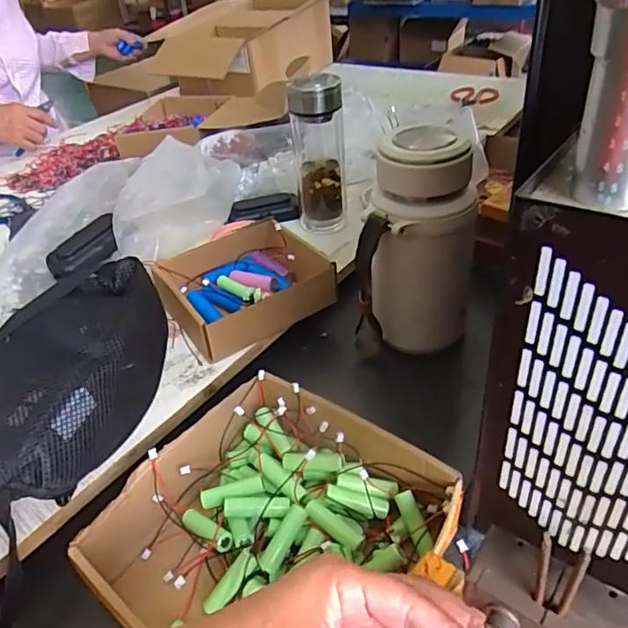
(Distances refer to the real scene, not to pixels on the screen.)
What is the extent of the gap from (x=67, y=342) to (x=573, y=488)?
0.42 meters

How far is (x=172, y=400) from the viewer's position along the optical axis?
517mm

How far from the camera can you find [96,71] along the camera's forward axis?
1.50 m

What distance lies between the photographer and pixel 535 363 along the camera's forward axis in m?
0.15

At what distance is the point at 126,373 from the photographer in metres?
0.48

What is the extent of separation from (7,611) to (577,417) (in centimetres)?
46.3

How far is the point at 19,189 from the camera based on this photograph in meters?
0.98

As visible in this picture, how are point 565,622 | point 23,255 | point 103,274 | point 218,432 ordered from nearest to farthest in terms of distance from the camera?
1. point 565,622
2. point 218,432
3. point 103,274
4. point 23,255

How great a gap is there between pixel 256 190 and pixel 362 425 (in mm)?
448

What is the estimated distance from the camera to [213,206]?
747mm

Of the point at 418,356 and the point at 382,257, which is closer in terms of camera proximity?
the point at 382,257

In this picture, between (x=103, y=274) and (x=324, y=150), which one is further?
(x=324, y=150)

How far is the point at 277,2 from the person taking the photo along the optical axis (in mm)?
1402

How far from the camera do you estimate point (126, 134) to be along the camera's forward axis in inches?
37.32

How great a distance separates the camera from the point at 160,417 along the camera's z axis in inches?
19.72

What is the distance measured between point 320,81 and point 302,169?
12.0 cm

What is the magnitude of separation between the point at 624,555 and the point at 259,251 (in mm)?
528

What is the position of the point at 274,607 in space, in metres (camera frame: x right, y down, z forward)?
(-0.017, 0.122, 0.232)

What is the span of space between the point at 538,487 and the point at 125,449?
1.245 feet

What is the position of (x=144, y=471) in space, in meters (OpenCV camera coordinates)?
(-0.130, 0.121, 0.420)

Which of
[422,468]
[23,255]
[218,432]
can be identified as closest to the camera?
[422,468]

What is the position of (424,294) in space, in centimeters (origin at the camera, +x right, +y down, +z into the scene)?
(10.6, -1.9, 53.5)

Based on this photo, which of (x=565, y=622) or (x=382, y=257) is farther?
(x=382, y=257)
